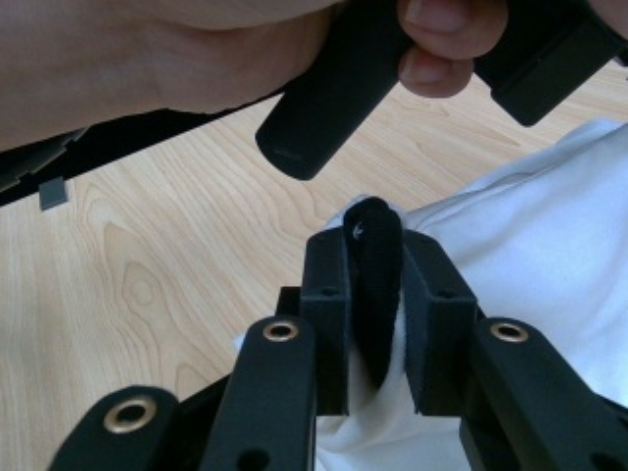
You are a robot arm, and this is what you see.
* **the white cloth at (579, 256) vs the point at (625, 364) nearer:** the white cloth at (579, 256)
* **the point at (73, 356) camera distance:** 23.5 cm
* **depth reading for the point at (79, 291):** 27.4 cm
